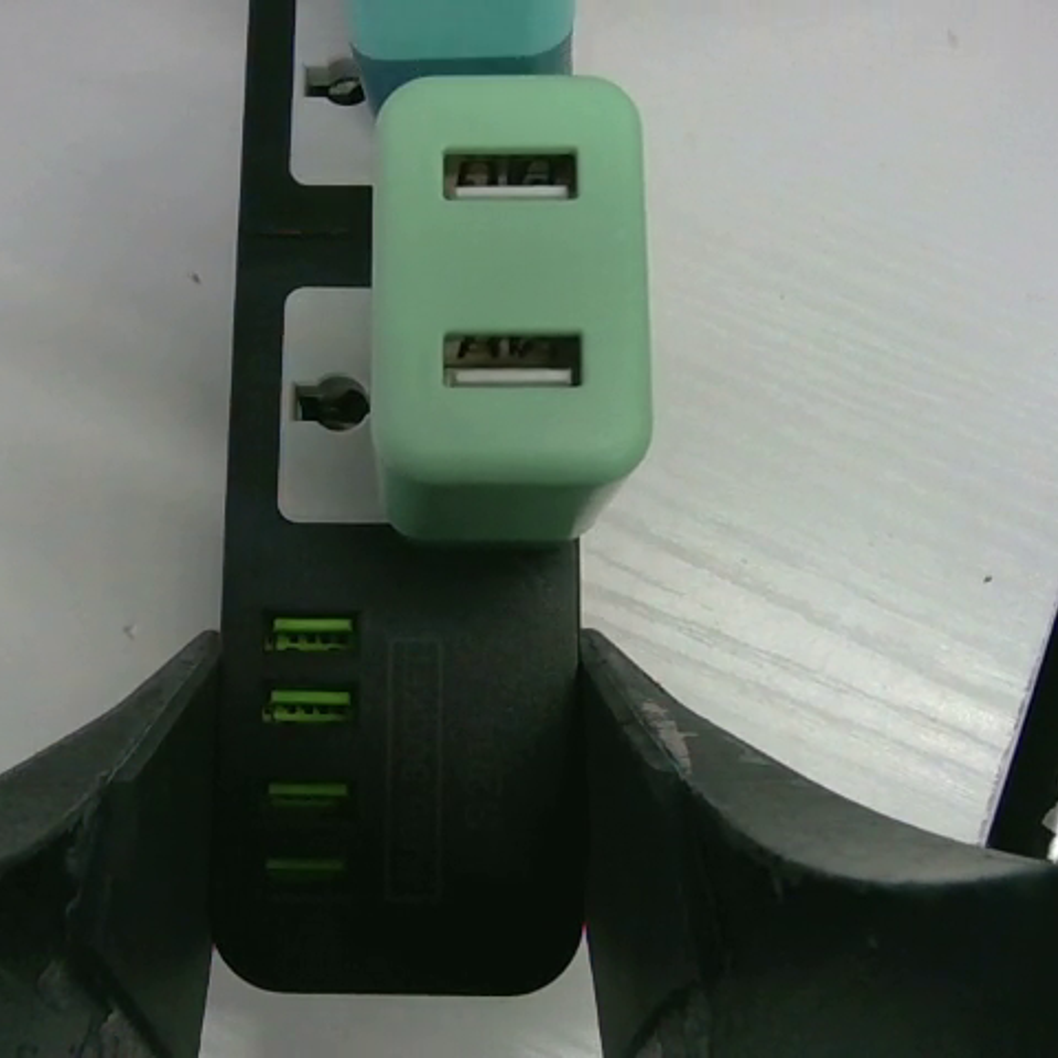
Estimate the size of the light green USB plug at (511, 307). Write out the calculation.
True span ≈ 4.7 cm
Opposite edges: (511, 78), (511, 543)
Span in the image = 543 − 78 = 465 px
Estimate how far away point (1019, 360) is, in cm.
17.9
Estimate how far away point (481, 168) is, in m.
0.090
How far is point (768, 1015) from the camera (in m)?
0.066
